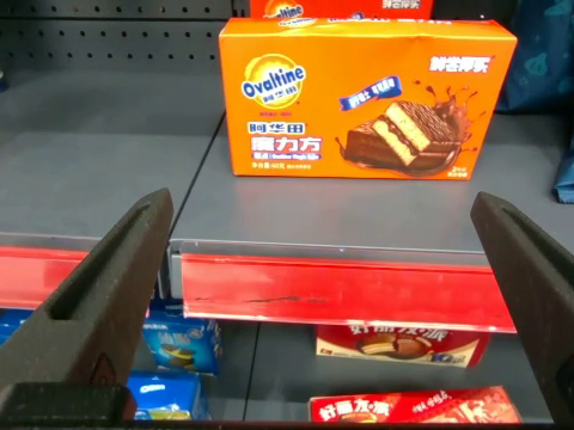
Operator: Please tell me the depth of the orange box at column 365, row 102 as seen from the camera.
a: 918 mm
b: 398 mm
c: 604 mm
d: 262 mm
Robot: d: 262 mm
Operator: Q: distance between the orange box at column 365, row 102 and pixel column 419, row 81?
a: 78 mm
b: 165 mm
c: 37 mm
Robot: c: 37 mm
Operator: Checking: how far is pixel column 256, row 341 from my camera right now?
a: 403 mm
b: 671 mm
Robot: b: 671 mm
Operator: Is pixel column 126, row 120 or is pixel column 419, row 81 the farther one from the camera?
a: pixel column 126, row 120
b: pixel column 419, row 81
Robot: a: pixel column 126, row 120
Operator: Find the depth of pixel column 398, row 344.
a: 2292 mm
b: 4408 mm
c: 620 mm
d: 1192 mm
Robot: c: 620 mm
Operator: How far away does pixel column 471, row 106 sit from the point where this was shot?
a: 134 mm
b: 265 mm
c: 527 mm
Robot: b: 265 mm
